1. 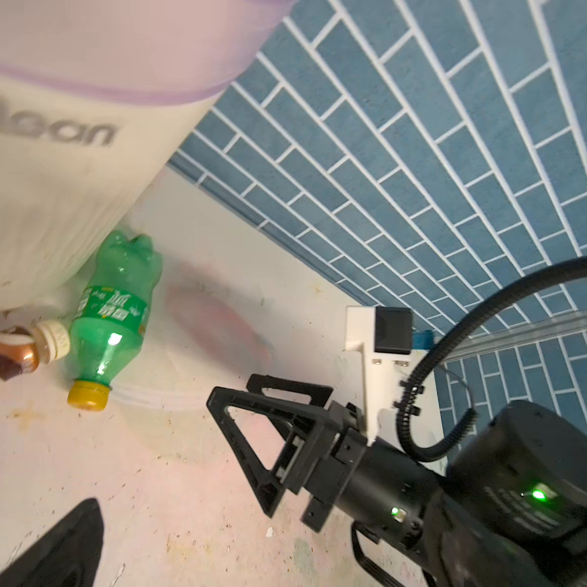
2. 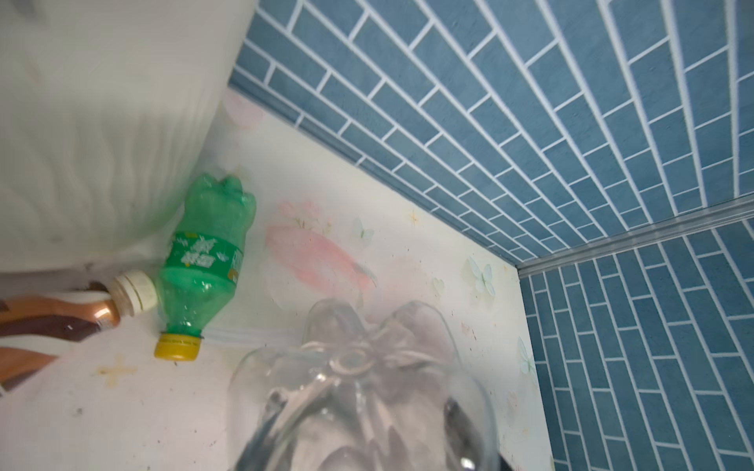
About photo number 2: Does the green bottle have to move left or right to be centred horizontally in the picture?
Right.
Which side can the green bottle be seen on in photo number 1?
Left.
